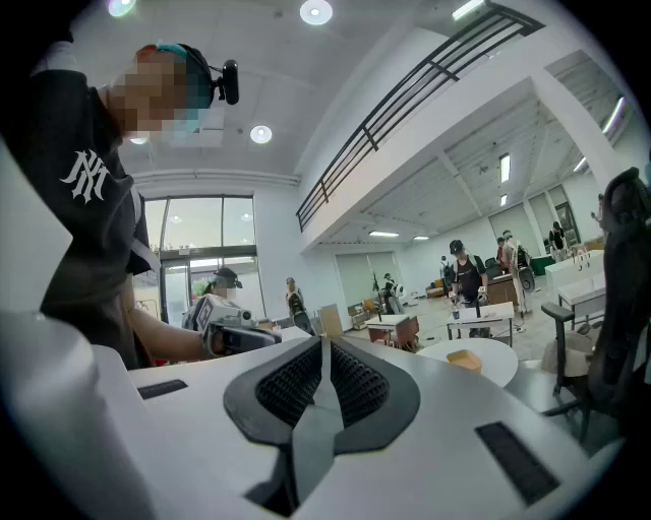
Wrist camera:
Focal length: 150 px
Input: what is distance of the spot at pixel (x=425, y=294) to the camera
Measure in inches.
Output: Looks like 215.6 in.
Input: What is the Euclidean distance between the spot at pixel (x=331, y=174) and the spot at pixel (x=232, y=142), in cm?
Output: Somewhere around 271.3 cm.
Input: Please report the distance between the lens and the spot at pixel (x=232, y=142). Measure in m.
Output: I'd estimate 2.888 m.
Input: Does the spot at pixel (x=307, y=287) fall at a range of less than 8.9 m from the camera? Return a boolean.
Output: true
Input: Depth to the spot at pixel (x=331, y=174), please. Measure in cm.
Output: Approximately 286.0 cm.
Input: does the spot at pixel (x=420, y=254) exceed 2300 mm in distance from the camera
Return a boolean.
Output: true
